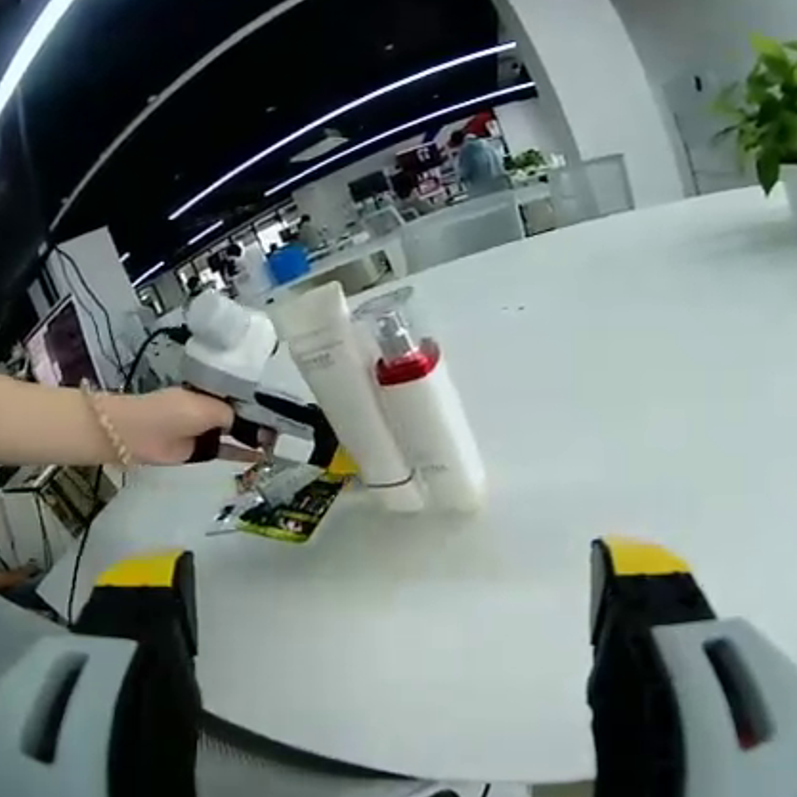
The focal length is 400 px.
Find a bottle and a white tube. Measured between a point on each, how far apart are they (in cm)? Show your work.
Bottle: pixel (419, 400), depth ≈ 24.1 cm
White tube: pixel (312, 323), depth ≈ 25.6 cm
Offset in the image plane ≈ 8.3 cm
Depth offset = 25.6 - 24.1 = 1.5 cm
Total distance = √(offset in the image plane² + depth offset²) = √(8.3² + 1.5²) = 8.4 cm
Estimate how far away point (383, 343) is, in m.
0.243
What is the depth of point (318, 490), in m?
0.377
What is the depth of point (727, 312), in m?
0.333
